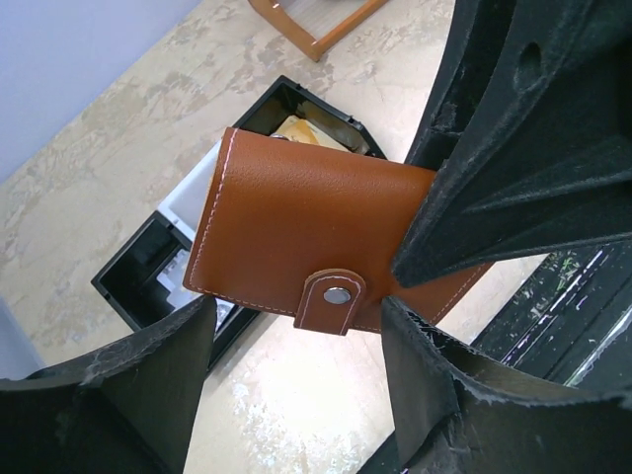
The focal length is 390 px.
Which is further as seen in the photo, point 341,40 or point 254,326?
point 341,40

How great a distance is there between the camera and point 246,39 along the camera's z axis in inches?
25.25

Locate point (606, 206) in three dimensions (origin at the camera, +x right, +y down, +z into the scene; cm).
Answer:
(8.4, -1.0, 11.1)

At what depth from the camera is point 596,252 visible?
458 mm

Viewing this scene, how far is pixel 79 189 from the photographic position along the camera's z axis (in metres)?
0.610

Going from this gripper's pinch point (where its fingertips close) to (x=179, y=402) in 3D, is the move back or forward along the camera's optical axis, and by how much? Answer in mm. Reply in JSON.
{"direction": "back", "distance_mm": 44}

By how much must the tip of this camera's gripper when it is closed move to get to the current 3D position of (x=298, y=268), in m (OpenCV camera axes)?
(0.001, -0.016, -0.019)

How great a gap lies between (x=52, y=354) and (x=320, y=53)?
592 millimetres

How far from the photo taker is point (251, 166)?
0.341 ft

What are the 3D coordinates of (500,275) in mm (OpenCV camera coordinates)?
(220, 43, 470)

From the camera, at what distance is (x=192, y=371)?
0.115 meters

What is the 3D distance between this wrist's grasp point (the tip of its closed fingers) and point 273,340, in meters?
0.362

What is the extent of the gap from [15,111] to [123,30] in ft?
0.699

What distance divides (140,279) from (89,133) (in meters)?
0.296

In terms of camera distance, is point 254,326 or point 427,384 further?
point 254,326

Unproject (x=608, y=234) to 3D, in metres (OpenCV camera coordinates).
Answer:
(0.084, -0.002, 0.111)

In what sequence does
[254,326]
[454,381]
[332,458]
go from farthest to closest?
[254,326], [332,458], [454,381]

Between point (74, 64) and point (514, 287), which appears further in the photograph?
point (74, 64)

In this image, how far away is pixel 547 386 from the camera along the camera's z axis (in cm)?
6.8

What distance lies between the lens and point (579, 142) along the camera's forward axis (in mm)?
99

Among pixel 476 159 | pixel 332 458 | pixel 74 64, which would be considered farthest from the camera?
pixel 74 64

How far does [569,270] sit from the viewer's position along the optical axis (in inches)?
18.12

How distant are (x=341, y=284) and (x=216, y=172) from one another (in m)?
0.057

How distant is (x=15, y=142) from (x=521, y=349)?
80.7 cm

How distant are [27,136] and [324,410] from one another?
640 millimetres

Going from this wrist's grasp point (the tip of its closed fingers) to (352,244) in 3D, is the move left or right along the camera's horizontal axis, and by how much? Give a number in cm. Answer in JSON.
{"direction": "right", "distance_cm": 1.8}

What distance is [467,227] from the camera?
0.393ft
